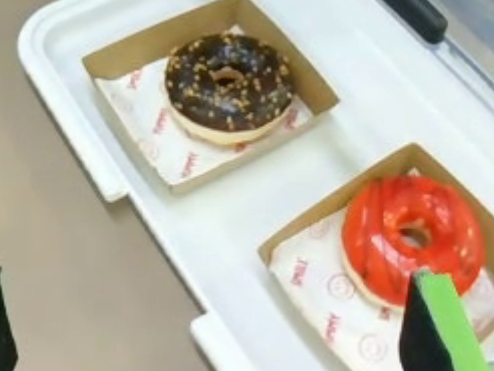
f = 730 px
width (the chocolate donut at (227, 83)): 3.6 inches.
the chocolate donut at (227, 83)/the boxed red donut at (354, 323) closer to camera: The boxed red donut.
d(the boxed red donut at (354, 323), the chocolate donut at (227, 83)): 7.4 inches.
